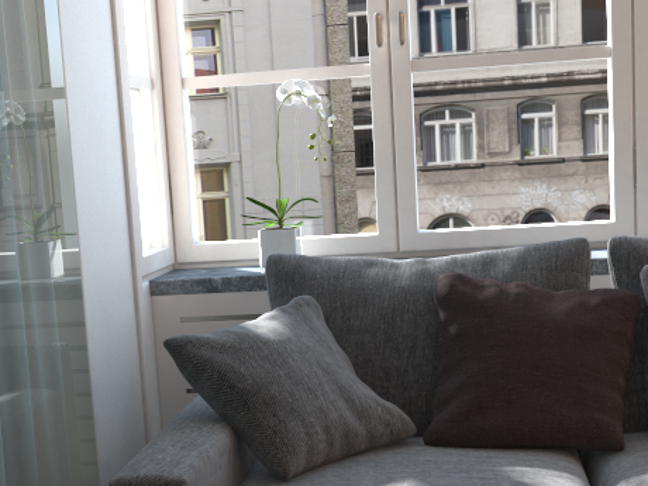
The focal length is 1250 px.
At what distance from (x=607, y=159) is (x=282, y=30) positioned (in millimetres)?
16500

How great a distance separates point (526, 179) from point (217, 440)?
5676 centimetres

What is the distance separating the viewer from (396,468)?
107 inches

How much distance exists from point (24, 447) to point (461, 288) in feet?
3.77

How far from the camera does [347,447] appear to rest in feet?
9.23

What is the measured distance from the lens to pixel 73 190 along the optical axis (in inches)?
114

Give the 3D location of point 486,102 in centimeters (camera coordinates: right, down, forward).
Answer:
(749, -644, 5906)

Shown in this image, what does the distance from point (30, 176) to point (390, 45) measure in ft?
4.78

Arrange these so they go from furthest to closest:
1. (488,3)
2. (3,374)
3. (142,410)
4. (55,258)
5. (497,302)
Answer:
(488,3) > (142,410) > (497,302) > (55,258) > (3,374)

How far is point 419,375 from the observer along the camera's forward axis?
3048 millimetres

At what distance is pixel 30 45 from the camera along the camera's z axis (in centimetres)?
266

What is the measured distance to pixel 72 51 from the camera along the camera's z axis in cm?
295

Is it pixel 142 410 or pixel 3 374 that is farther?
pixel 142 410

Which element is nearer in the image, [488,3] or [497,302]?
[497,302]

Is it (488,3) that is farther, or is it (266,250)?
(488,3)

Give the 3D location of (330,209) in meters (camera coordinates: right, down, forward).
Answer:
(0.28, -1.59, 60.70)

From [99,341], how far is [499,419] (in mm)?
979

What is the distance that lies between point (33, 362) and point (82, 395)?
337mm

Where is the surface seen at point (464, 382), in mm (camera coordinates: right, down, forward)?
(329, 329, 2932)

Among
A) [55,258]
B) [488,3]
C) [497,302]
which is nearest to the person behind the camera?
[55,258]

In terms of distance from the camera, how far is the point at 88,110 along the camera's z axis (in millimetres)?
3049

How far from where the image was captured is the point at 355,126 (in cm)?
6123

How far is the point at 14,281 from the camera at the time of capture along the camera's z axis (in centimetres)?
247
